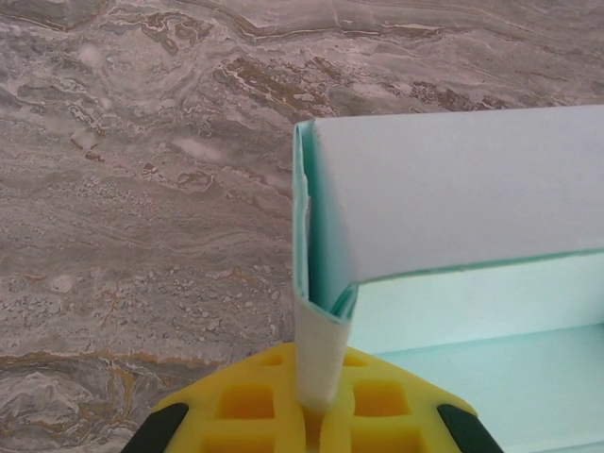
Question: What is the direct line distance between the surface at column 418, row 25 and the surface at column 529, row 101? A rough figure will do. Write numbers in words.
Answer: One hundred thirty-three millimetres

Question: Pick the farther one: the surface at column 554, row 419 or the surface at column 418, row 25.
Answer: The surface at column 418, row 25

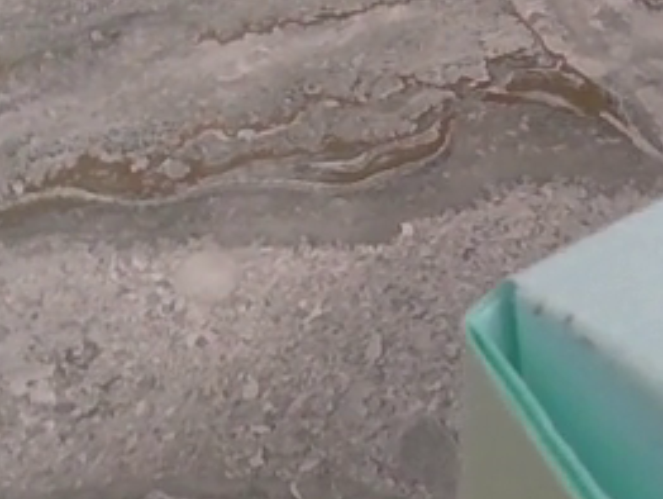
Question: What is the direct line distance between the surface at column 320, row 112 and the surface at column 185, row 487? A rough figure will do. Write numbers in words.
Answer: Ninety-two millimetres

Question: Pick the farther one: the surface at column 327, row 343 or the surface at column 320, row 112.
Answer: The surface at column 320, row 112

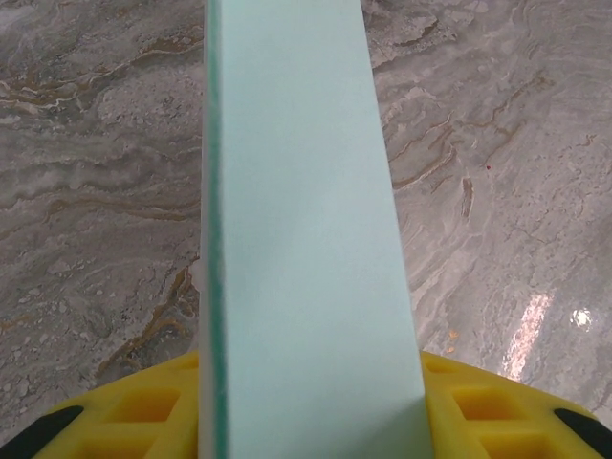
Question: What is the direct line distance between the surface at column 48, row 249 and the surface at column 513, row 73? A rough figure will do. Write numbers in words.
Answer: Two hundred ninety-six millimetres

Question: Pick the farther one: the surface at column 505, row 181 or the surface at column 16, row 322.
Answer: The surface at column 505, row 181

